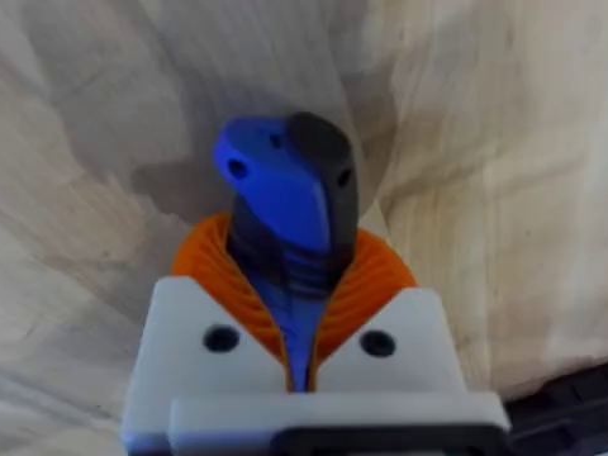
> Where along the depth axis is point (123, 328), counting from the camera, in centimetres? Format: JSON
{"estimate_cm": 24.1}
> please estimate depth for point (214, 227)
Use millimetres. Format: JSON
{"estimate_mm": 177}
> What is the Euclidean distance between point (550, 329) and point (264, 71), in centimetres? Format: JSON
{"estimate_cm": 31.0}
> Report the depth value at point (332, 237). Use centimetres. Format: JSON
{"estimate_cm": 16.5}
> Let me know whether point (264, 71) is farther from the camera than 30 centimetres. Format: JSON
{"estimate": false}
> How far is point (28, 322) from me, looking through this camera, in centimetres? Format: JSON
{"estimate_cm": 22.0}
